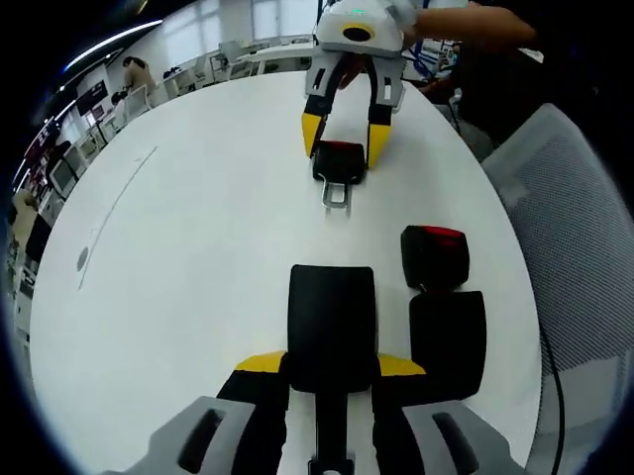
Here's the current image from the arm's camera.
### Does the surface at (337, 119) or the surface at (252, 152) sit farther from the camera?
The surface at (337, 119).

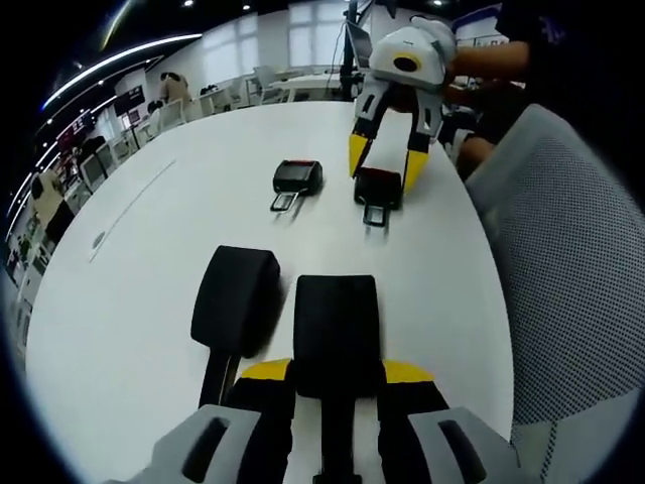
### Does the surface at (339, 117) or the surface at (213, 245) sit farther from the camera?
The surface at (339, 117).

